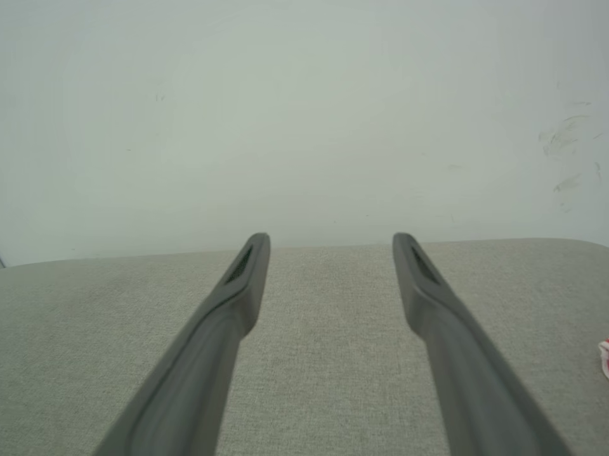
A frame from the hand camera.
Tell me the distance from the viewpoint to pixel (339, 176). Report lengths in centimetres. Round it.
61

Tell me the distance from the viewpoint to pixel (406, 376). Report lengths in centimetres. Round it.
24

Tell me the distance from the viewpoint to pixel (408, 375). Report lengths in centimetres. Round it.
24

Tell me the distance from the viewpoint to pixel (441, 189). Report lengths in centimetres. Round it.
58

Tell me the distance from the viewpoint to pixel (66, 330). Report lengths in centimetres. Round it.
36

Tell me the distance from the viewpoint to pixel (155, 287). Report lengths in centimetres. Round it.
43

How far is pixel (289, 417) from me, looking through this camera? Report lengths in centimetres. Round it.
23

